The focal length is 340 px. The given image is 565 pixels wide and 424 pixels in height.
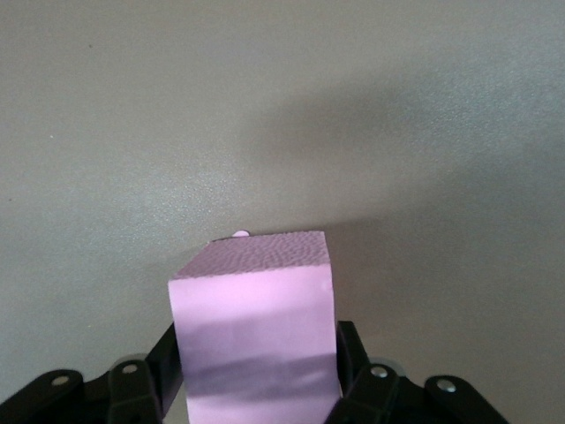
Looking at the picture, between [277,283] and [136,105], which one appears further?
[136,105]

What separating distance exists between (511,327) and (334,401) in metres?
0.119

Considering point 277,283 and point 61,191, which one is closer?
point 277,283

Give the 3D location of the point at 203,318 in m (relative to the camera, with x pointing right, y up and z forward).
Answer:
(-0.030, -0.037, 0.125)

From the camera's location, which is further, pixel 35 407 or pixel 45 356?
pixel 45 356

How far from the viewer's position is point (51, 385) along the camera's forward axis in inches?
3.94

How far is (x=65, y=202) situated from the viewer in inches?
7.28

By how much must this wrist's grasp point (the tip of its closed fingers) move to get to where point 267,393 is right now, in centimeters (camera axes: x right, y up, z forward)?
(0.4, -0.4, -3.7)

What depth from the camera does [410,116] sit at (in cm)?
17.0

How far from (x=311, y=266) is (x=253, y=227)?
0.223 ft

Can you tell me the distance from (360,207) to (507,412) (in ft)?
0.470

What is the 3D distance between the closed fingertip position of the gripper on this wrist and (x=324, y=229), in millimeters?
65

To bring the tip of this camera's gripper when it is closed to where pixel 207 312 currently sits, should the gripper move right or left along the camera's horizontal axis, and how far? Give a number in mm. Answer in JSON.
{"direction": "left", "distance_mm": 18}

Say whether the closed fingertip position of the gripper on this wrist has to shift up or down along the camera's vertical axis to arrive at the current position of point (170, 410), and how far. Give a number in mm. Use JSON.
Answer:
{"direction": "down", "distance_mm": 53}

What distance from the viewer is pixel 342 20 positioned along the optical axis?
165 mm

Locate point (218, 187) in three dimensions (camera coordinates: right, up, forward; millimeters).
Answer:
(-35, 15, 180)

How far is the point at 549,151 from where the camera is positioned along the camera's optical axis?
0.169m

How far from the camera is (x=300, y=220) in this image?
0.180 meters

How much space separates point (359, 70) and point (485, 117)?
0.219 ft

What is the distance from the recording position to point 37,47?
0.174 metres

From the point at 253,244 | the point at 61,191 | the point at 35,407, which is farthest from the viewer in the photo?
the point at 61,191

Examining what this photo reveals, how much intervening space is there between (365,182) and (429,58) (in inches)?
2.64

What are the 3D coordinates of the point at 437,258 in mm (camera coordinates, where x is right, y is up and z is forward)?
(80, -22, 179)

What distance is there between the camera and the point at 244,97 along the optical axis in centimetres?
17.3

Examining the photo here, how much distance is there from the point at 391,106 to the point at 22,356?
0.820ft

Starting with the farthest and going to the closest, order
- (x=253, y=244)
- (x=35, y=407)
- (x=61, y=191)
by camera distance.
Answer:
(x=61, y=191) > (x=253, y=244) > (x=35, y=407)

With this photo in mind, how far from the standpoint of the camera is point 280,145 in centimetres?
17.5
